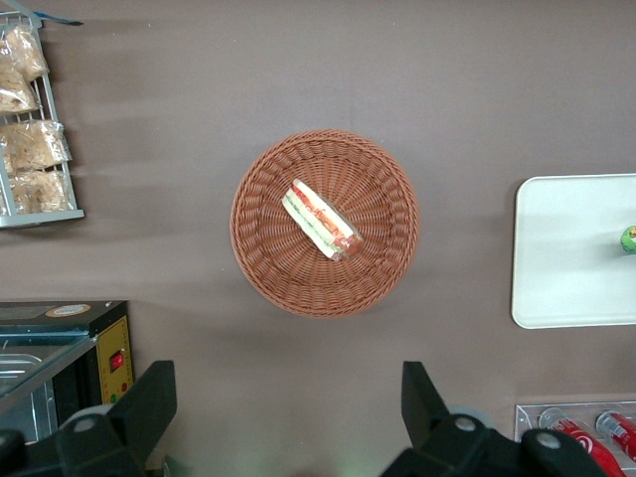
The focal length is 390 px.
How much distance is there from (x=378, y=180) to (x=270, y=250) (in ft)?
0.665

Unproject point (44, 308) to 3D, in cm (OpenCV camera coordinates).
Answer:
(-44.0, 10.3, 61.0)

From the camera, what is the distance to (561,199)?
2.072 feet

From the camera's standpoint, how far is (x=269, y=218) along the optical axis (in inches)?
24.01

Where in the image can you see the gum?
[628,238]

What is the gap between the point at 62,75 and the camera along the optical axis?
587 mm

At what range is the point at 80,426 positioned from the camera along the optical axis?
0.097 m

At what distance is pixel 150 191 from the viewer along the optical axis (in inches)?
24.44

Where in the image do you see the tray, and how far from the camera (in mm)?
(566,248), 646 mm

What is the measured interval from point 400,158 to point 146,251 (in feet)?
1.459

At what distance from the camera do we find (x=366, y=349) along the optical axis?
0.665 m

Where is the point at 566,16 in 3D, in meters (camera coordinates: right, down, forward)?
(0.380, -0.351, 0.593)

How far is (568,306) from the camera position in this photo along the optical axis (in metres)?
0.661

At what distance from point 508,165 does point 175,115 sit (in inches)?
21.23

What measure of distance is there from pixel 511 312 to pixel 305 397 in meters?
0.387

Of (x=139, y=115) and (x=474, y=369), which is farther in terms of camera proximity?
(x=474, y=369)

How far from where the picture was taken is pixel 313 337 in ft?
2.161

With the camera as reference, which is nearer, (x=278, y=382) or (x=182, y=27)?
(x=182, y=27)

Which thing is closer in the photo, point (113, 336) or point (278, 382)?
point (113, 336)
